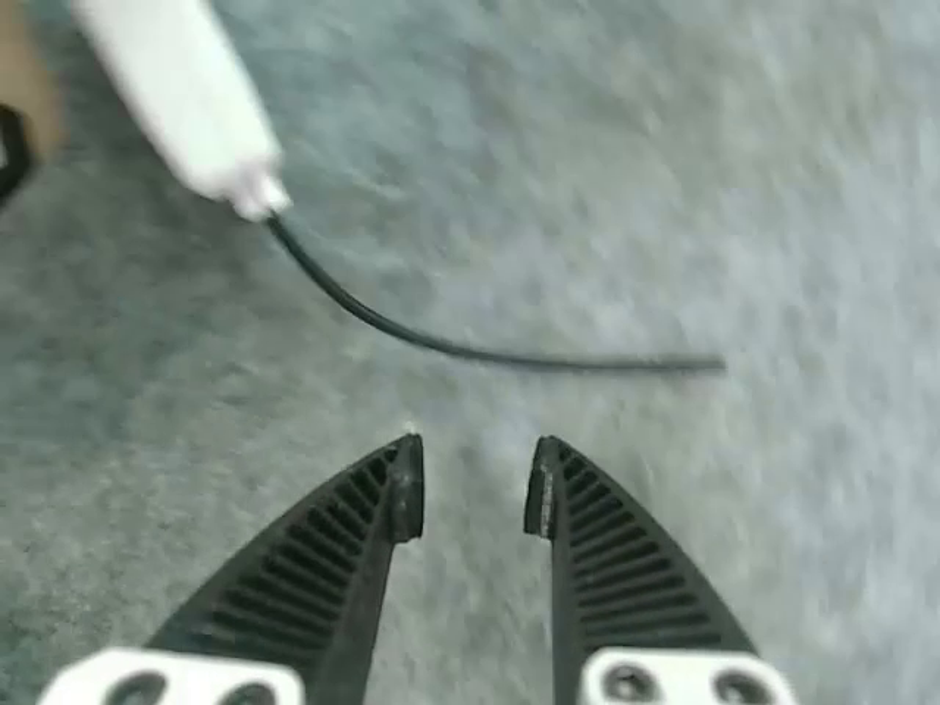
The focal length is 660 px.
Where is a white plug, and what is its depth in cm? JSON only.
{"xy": [171, 59], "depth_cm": 12.5}
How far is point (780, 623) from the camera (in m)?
0.199
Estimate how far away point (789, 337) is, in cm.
19.0
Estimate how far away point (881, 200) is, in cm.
19.2
